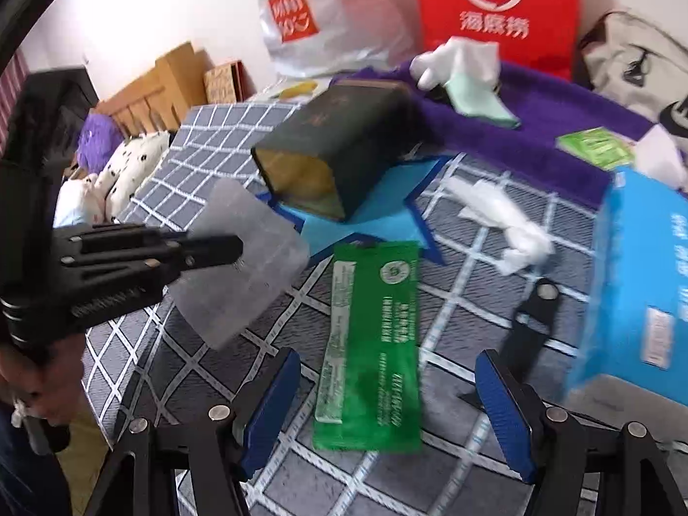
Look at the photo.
To push the green packet at (369, 391) toward the white tissue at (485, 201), should I put my hand on the right or left side of the green packet at (369, 391), as seen from the camera?
left
If the photo is revealed on screen with a downward wipe, which of the green packet at (369, 391) or the white tissue shows up first?
the white tissue
Would a left-to-right scan of this photo reach the white tissue before the green packet at (369, 391)?
no
